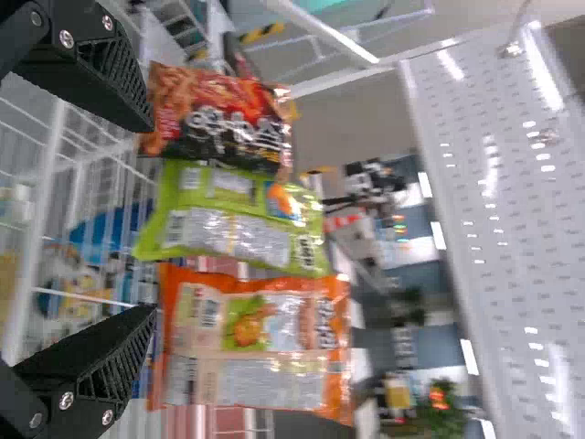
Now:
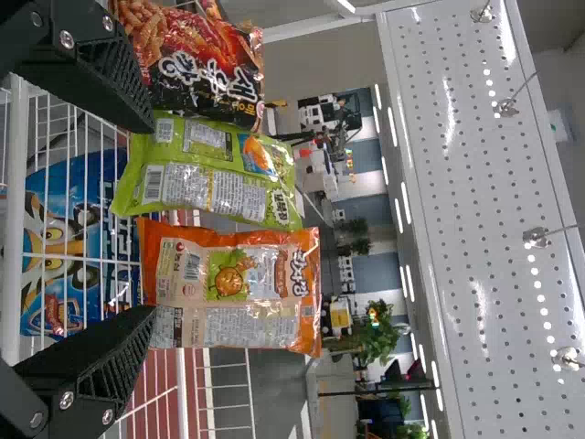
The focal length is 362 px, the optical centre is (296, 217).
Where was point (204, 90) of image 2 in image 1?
[231, 140]
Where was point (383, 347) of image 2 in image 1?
[450, 434]
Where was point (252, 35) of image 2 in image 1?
[277, 90]
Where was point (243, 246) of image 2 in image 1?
[264, 292]
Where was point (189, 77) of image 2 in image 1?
[215, 128]
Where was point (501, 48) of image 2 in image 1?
[532, 81]
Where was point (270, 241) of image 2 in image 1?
[293, 288]
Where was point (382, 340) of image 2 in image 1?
[449, 426]
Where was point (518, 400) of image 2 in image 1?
out of view
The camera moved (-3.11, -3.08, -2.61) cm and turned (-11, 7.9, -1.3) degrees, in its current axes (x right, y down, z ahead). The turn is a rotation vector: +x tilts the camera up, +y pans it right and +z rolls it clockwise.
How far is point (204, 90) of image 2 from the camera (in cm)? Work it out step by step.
Same point in image 1: (231, 140)
Lens distortion: small
With the camera's turn undone = (231, 140) rotated by (11, -7.9, 1.3) degrees = (174, 57)
Parallax in y = 57 − 90 = -33 px
Pixels from centre = 57 − 217 = -160 px
Depth = (focal length × move down − pixels from centre × move ahead) ÷ parallax = (362 × (-3.08) − (-160) × (-2.61)) ÷ (-33) = (-1114.96 − 417.6) ÷ (-33) = -1532.56 ÷ (-33) = 46.4 cm
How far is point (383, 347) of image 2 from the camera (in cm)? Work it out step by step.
Same point in image 1: (450, 434)
Lens distortion: small
With the camera's turn undone = (450, 434) rotated by (11, -7.9, 1.3) degrees = (380, 344)
Parallax in x = 380 − 383 = -3 px, too small to triangulate
Estimated depth ≈ 654.2 cm
